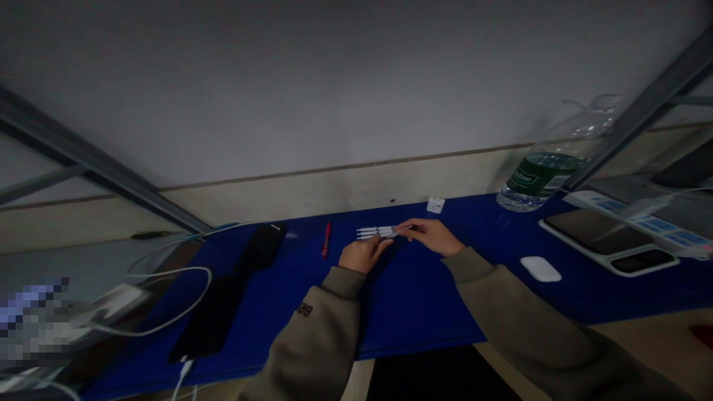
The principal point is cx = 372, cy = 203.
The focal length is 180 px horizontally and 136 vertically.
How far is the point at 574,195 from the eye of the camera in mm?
492

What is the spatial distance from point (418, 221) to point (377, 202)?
206mm

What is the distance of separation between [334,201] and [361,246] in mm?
251

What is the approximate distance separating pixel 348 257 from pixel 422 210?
0.300 metres

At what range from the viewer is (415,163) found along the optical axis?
47.8 cm

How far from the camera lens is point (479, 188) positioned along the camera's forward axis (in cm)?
55.9

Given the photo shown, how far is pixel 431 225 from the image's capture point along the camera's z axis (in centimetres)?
35.9

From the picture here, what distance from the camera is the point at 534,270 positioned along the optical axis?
0.342 metres

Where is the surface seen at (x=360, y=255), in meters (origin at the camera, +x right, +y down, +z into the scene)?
(-0.022, 0.128, 0.336)

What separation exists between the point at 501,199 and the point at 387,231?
1.122 feet

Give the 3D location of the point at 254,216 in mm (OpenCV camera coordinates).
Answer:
(-360, 56, 555)

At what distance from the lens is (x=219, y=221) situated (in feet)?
1.808

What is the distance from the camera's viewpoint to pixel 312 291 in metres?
0.304

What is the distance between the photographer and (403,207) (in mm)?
564

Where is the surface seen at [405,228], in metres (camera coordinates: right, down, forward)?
(0.068, 0.069, 0.368)

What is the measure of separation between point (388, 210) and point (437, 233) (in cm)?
22.3

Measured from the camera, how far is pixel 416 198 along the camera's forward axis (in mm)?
555
